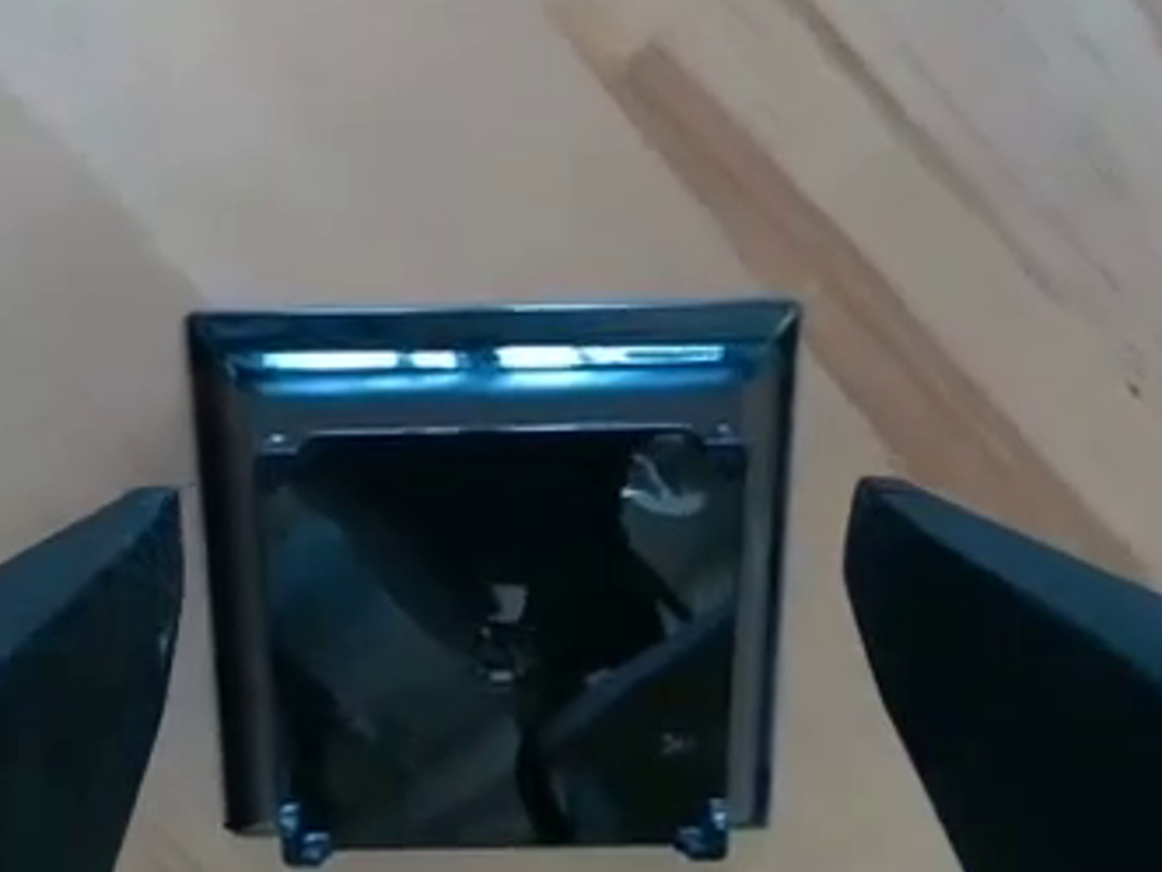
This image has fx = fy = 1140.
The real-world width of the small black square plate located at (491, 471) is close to 58 mm.
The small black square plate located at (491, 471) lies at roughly 111 mm from the camera.
